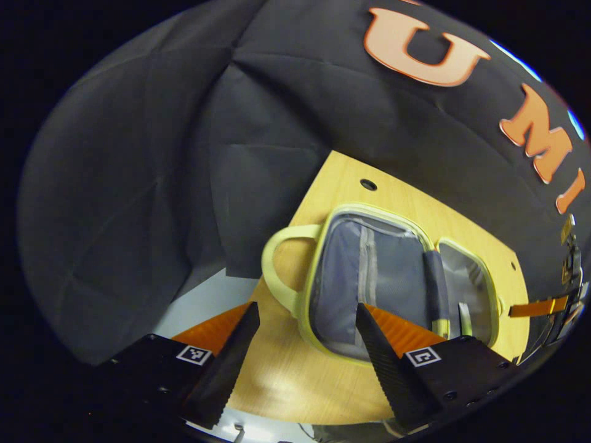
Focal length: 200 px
Say how far the spot at (x=380, y=296) is from the spot at (x=442, y=131).
A: 24.0 cm
B: 49.1 cm
Answer: B
Which one's further back, the spot at (x=373, y=227) or the spot at (x=314, y=163)?
A: the spot at (x=373, y=227)
B: the spot at (x=314, y=163)
Answer: B
camera to the spot at (x=442, y=131) distance pls
A: 78.4 cm
B: 169.3 cm
C: 365.4 cm
D: 36.3 cm
Answer: D
ok so the spot at (x=313, y=343) and the spot at (x=380, y=296), which one is further away from the camera in this shot
A: the spot at (x=380, y=296)
B: the spot at (x=313, y=343)
Answer: A
Looking at this photo, what's the depth of the spot at (x=450, y=328)?
A: 51.7 cm
B: 5.7 cm
C: 24.8 cm
D: 11.9 cm
Answer: C
Give the depth of the spot at (x=339, y=282) relative to the camera.
A: 49.3 cm
B: 26.4 cm
Answer: B
The spot at (x=373, y=227) from the spot at (x=314, y=163), distance?
A: 36.4 cm
B: 25.9 cm
C: 71.6 cm
D: 51.0 cm
Answer: A
